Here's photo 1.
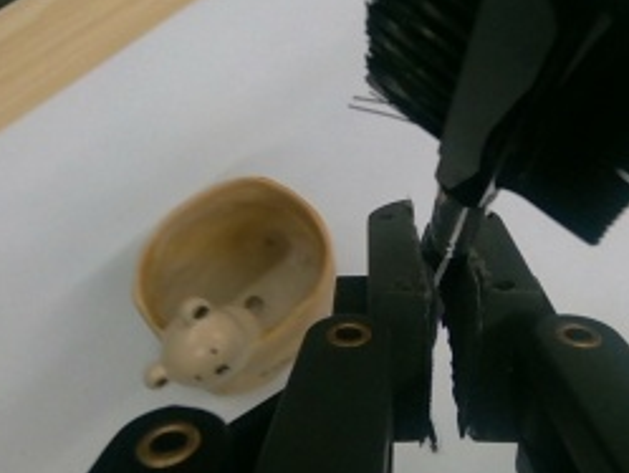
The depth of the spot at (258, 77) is 13 inches.
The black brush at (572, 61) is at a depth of 2 inches.
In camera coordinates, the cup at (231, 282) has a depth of 11 inches.
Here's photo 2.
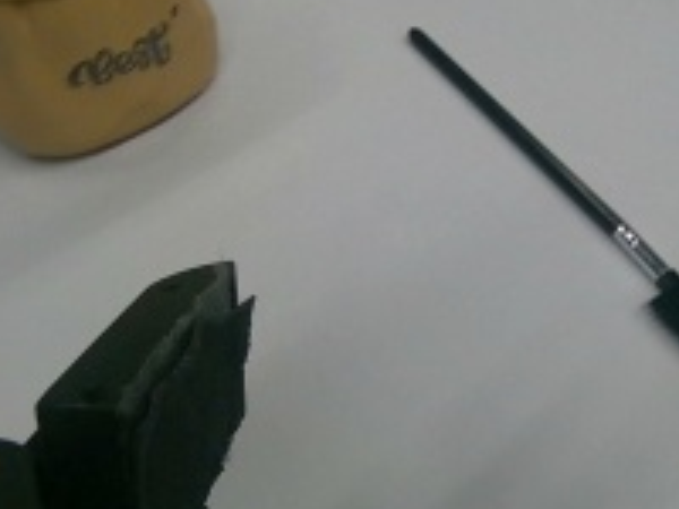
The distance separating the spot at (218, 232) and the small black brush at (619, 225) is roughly 5 inches.
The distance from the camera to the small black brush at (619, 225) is 9 inches.
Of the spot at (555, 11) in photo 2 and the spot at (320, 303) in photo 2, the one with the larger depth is the spot at (555, 11) in photo 2.
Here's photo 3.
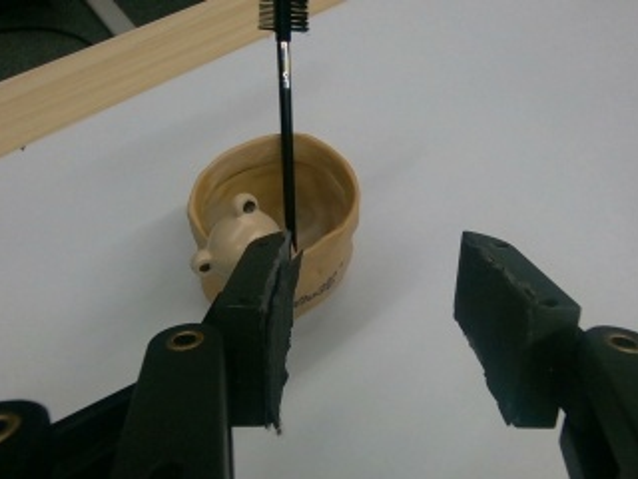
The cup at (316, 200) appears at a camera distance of 9 inches.
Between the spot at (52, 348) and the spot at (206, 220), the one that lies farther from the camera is the spot at (52, 348).
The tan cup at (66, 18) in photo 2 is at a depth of 8 inches.
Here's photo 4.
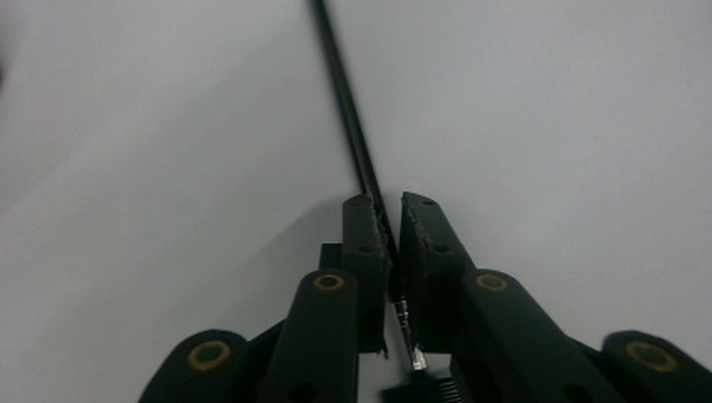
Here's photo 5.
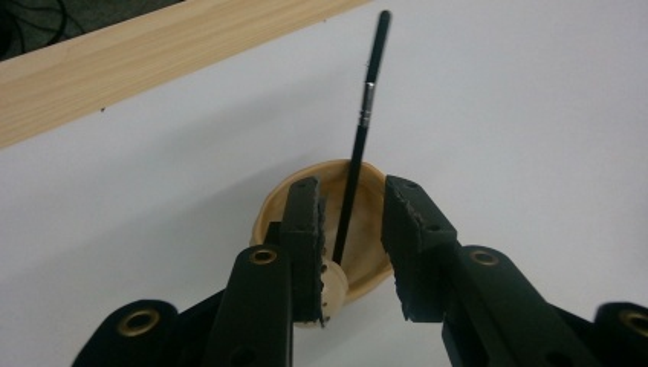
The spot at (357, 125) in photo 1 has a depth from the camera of 13 inches.
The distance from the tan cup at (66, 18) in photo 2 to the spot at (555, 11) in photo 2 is 7 inches.
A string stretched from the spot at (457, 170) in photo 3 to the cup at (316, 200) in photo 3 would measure 5 inches.
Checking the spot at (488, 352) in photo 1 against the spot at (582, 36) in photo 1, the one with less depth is the spot at (582, 36) in photo 1.
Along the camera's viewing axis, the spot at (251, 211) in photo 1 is 10 inches out.
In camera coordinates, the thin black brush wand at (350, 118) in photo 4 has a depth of 5 inches.
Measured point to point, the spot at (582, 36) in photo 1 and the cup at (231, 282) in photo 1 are 9 inches apart.
